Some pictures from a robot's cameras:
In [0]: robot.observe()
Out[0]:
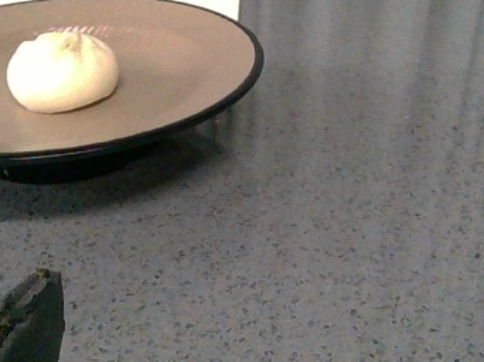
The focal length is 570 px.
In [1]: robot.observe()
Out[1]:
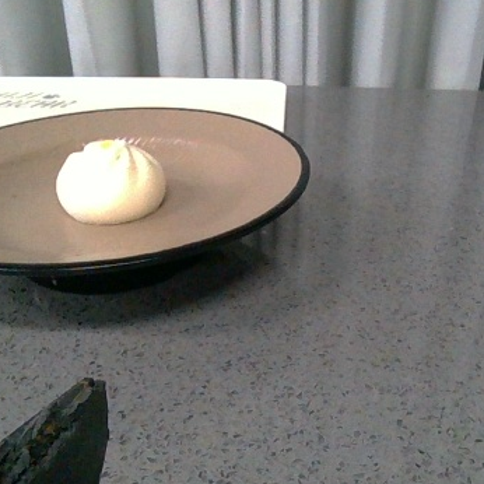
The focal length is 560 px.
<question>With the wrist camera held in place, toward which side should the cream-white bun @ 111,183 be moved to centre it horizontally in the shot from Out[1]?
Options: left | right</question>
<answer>right</answer>
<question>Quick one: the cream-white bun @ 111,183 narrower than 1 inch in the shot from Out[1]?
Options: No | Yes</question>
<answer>No</answer>
